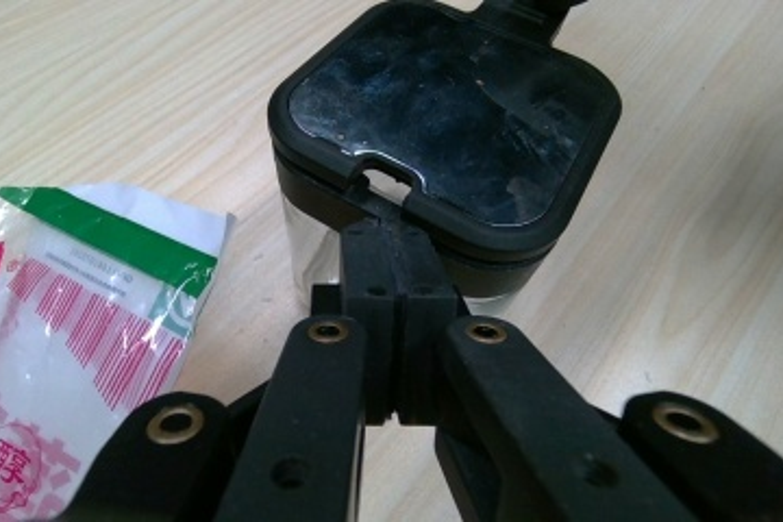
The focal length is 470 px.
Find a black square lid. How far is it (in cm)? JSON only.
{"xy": [444, 103], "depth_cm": 11.4}
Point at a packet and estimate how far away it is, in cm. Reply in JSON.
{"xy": [48, 279], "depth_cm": 12.7}
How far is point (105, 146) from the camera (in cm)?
22.3
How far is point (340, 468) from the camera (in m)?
0.050
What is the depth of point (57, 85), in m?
0.244
